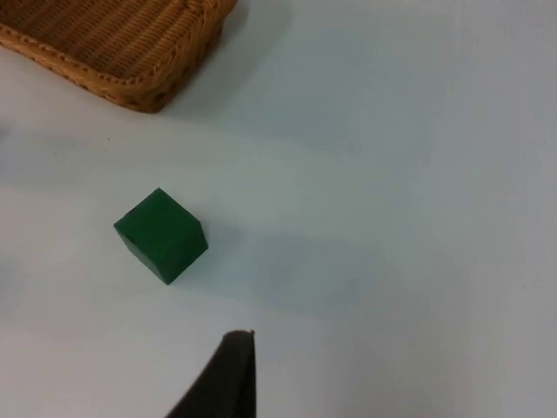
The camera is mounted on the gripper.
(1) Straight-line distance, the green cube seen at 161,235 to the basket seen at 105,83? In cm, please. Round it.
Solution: ~16cm
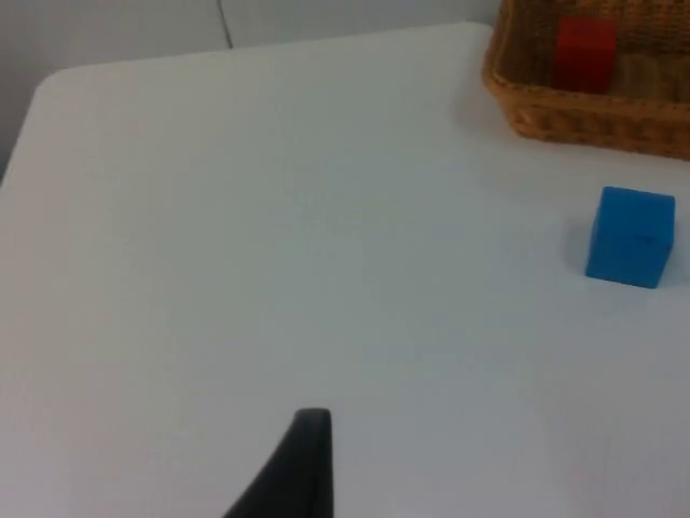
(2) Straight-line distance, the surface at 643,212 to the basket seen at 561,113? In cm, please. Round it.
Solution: ~12cm
